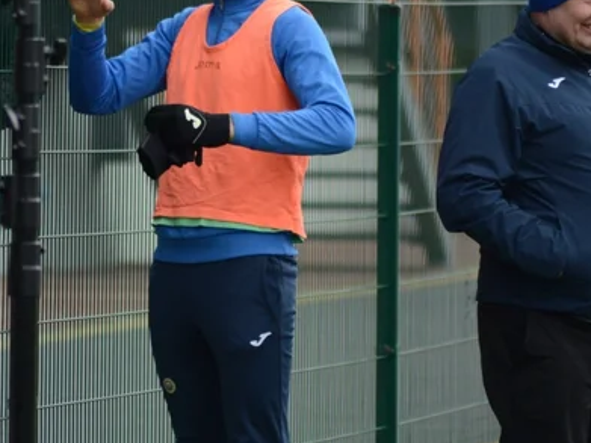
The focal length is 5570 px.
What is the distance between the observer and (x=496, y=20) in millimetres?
20340

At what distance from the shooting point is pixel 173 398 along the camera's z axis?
13.9m

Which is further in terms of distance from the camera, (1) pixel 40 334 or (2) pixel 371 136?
(2) pixel 371 136

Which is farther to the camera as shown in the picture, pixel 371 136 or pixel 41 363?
pixel 371 136

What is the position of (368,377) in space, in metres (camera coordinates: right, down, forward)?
(0.24, 0.51, 18.41)

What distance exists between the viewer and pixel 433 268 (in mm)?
19291

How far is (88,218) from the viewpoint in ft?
49.5

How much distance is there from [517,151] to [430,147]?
18.7 feet

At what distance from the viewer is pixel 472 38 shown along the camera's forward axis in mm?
20089

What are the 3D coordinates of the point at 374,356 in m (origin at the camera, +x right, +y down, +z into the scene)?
(0.26, 0.45, 18.49)

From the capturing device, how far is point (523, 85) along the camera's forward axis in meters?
13.8

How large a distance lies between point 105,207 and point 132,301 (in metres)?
0.52

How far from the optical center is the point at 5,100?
45.9ft

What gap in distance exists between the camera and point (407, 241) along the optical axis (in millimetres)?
18789

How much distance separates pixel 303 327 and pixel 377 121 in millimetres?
1125

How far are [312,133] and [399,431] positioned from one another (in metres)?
5.52

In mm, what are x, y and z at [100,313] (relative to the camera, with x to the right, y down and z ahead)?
(-536, 253, 15299)

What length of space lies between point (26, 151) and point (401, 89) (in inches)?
312

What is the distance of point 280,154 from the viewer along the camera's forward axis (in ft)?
44.8

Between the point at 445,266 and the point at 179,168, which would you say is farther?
the point at 445,266

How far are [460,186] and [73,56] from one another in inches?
41.0
